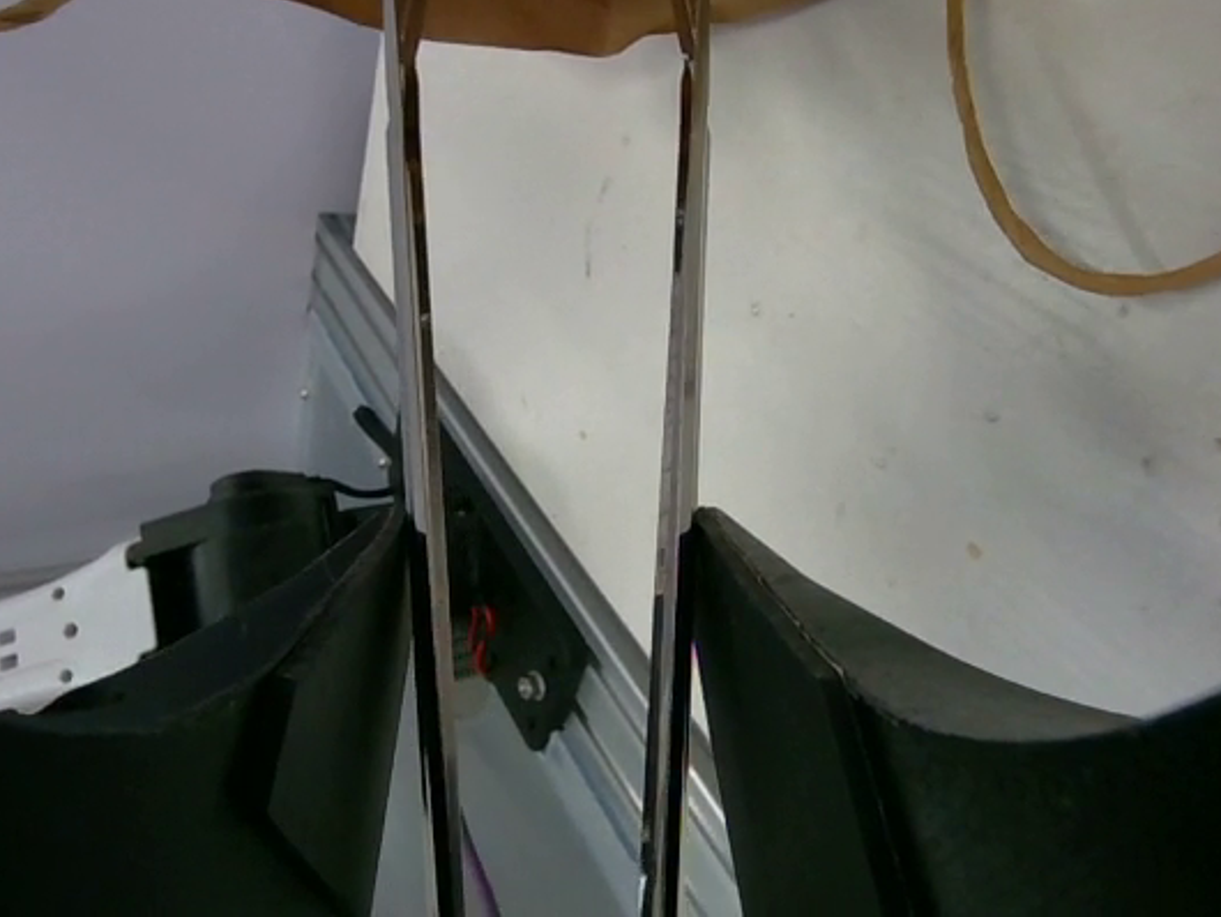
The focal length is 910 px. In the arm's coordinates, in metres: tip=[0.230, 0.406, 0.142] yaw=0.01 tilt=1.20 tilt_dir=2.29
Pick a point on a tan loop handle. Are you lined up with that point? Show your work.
Tan loop handle: pixel (1035, 249)
Going straight down, the gripper lands at: (1025, 427)
Error right in the picture ≈ 0.001 m
Error up in the picture ≈ 0.041 m
Picture right, in the arm's axes = (cos(yaw), sin(yaw)) = (cos(0.01), sin(0.01)) = (1.000, 0.010)
Picture up, in the arm's axes = (-sin(yaw), cos(yaw)) = (-0.010, 1.000)
Move = error right * picture right + error up * picture up = 0.001 * (1.000, 0.010) + 0.041 * (-0.010, 1.000) = (0.001, 0.041) m
Target = tip + move = (0.230, 0.406) + (0.001, 0.041) = (0.231, 0.447) m
Distance to move = sqrt(0.001^2 + 0.041^2) = 0.041 m
Lined up (within 0.02 m)? 0.041 >= 0.02, so no
